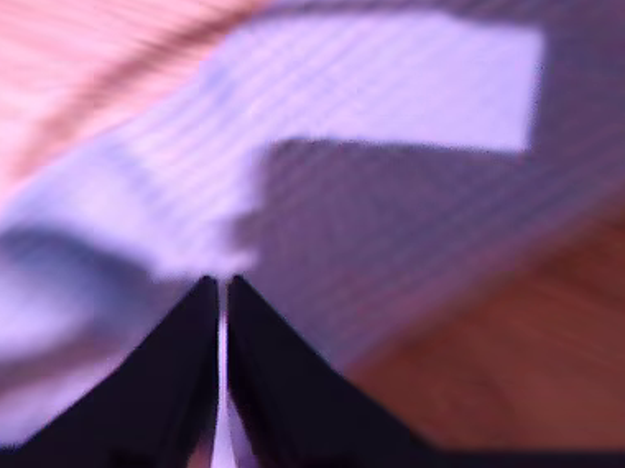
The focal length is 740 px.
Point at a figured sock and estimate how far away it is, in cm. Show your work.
Pixel: (497, 58)
Edge pixels: (212, 58), (425, 314)
Apparent span = √((425 - 212)² + (314 - 58)²) = 333 px
Real span ≈ 6.7 cm
Distance from the camera = focal length × real span / apparent span = 740 × 6.7 / 333 = 14.9 cm
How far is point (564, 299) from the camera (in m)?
0.145
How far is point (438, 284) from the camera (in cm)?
14.8
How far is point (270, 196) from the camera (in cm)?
14.9
